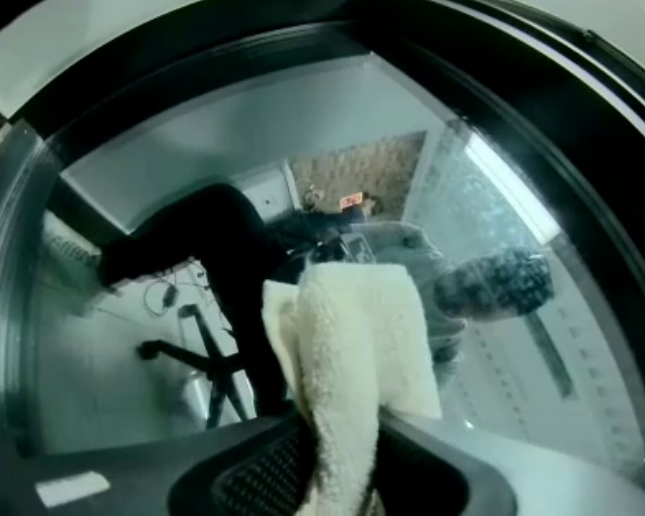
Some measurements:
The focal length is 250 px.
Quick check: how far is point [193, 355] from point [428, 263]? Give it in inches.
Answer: A string stretched from point [193, 355] to point [428, 263] would measure 33.3 inches.
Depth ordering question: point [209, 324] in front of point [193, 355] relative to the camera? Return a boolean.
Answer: false
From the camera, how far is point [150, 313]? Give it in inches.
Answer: The z-distance from the camera to point [150, 313] is 33.2 inches.
